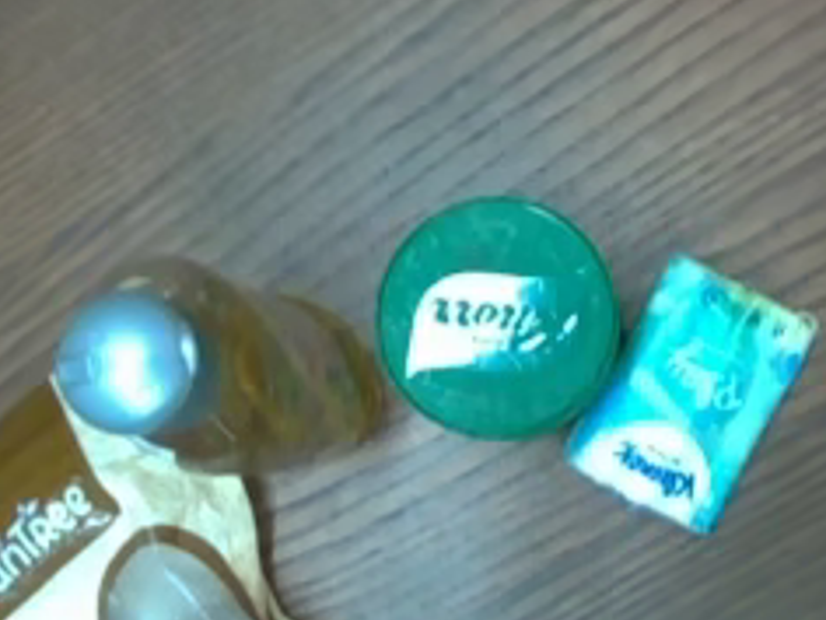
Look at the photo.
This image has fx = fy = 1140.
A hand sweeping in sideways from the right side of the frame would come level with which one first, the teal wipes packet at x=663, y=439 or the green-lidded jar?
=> the teal wipes packet
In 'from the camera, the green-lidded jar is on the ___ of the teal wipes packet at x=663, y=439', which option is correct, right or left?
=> left
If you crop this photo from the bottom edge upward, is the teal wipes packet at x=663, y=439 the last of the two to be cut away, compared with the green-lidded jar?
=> no
